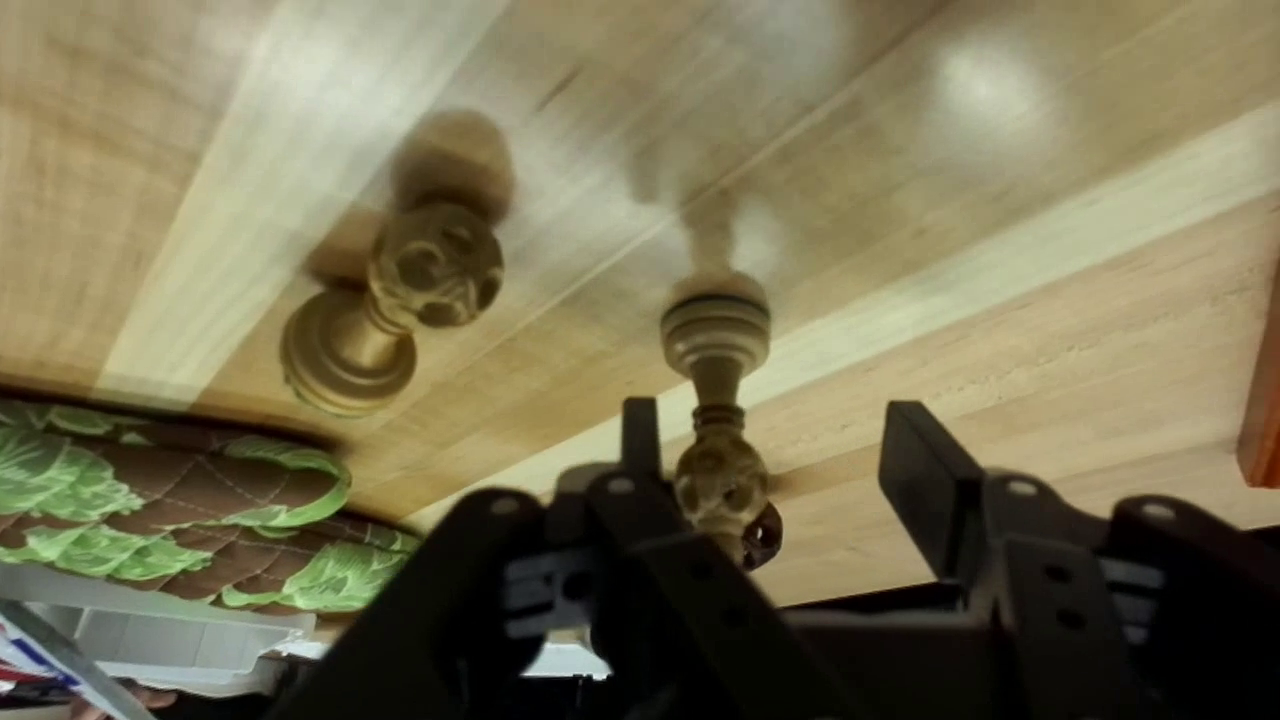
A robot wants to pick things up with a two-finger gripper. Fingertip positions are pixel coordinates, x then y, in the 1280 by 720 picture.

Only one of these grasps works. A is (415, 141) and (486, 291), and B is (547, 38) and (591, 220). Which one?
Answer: A

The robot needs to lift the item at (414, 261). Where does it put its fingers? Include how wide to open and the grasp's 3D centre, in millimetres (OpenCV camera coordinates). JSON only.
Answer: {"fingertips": [[354, 157], [517, 284]], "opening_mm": 43, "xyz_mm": [-39, -27, 146]}

